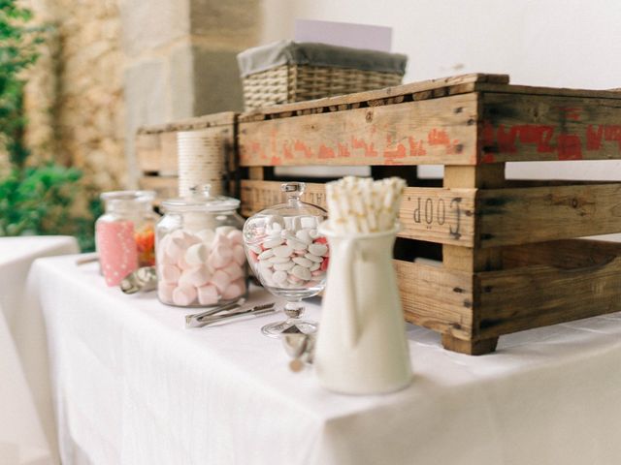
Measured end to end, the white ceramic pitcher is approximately 0.21 meters.
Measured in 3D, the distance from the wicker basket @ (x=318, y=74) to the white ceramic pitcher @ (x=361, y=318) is 0.80 meters.
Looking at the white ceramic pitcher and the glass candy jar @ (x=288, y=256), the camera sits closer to the white ceramic pitcher.
